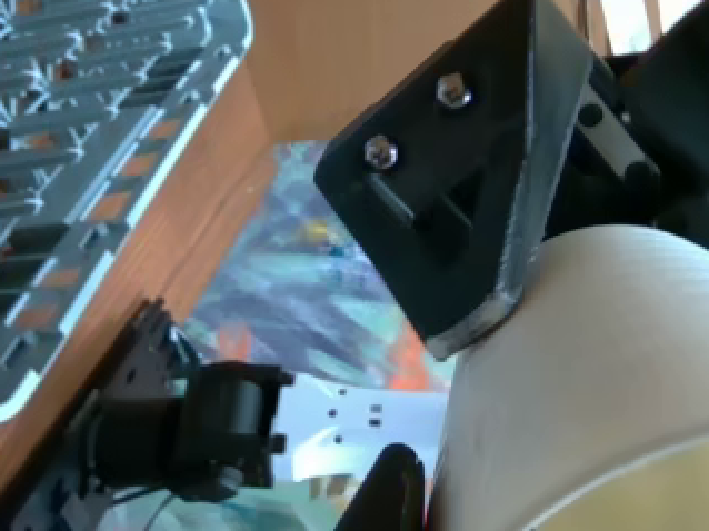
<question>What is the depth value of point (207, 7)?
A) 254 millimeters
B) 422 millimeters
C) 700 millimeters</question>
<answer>C) 700 millimeters</answer>
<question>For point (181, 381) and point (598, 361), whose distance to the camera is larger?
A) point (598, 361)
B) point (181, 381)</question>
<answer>B) point (181, 381)</answer>
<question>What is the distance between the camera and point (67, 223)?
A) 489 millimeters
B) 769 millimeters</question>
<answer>A) 489 millimeters</answer>
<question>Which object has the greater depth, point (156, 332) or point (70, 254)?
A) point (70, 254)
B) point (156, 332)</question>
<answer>B) point (156, 332)</answer>
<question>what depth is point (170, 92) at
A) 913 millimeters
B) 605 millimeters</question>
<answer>B) 605 millimeters</answer>
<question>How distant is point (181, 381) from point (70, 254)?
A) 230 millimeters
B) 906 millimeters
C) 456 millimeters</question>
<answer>A) 230 millimeters</answer>
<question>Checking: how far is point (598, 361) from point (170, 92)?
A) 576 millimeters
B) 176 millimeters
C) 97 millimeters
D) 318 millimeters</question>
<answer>A) 576 millimeters</answer>
